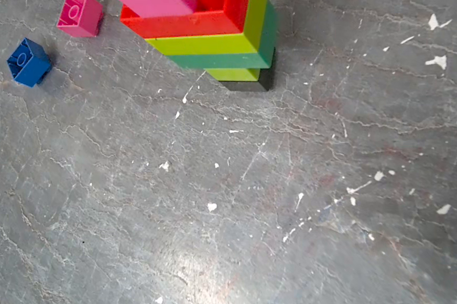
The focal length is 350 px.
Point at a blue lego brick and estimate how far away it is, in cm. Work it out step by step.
Location: (29, 63)
Edge pixels: (13, 52), (43, 75)
Apparent size = √((43 - 13)² + (75 - 52)²) = 38 px
True size ≈ 3.6 cm
Depth = focal length · true size / apparent size = 350 · 3.6 / 38 = 33.2 cm
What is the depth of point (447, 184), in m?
0.19
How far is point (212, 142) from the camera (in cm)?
26.4
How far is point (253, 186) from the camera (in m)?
0.24
